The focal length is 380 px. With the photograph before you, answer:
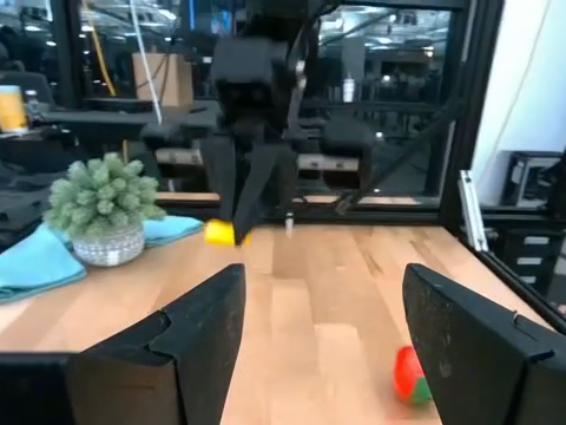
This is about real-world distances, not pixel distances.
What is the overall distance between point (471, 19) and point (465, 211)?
327 mm

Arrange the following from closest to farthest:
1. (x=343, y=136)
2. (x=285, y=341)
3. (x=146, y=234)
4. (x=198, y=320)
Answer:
(x=198, y=320) < (x=343, y=136) < (x=285, y=341) < (x=146, y=234)

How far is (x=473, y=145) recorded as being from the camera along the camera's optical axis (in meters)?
0.672

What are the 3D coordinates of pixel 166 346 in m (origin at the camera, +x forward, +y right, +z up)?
(0.061, -0.019, -0.022)

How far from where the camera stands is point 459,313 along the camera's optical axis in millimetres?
75

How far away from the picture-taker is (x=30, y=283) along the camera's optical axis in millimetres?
472

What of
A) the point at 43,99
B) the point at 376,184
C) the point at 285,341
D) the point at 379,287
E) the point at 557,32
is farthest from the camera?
the point at 557,32

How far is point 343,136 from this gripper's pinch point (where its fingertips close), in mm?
202

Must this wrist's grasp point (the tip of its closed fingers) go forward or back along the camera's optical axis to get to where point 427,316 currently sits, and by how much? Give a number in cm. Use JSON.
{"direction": "back", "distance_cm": 2.0}

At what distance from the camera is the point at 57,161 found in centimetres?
297.8

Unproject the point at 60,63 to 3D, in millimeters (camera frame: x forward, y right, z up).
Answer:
(1033, -595, 400)

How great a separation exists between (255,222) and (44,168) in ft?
10.834

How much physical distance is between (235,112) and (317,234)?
397 mm

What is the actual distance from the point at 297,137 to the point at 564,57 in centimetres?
343.8

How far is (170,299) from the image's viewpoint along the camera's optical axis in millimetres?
471

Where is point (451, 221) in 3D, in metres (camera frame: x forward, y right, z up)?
(0.716, 0.320, -0.017)

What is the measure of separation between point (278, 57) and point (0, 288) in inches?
16.84

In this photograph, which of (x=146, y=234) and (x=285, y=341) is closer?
(x=285, y=341)

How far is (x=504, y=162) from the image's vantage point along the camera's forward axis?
10.224 ft

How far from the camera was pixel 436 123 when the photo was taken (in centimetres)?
66.5

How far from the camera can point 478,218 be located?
0.650 meters

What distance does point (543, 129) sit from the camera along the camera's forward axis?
9.865ft

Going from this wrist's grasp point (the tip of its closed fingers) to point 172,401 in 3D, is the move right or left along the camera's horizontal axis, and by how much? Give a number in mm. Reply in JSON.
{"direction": "left", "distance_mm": 30}

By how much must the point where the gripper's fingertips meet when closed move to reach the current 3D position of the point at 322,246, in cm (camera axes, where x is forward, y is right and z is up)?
(52.2, 5.3, -3.5)

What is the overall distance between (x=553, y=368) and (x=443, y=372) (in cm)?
3.1

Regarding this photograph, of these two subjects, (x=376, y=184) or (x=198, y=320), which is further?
(x=376, y=184)

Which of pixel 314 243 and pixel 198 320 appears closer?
pixel 198 320
